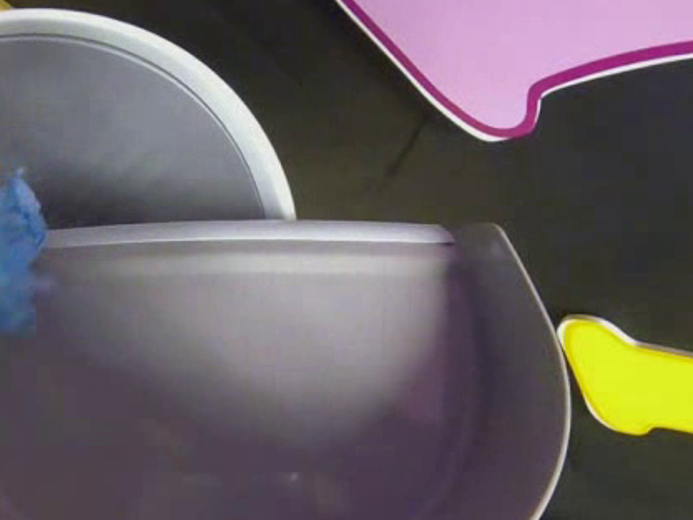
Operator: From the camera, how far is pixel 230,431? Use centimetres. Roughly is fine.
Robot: Around 15 cm.
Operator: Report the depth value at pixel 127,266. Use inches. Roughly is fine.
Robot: Around 6 in.
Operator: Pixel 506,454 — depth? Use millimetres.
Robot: Around 142 mm.
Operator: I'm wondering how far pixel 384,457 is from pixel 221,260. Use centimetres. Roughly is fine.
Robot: Around 9 cm.
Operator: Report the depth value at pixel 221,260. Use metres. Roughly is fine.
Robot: Around 0.17 m.
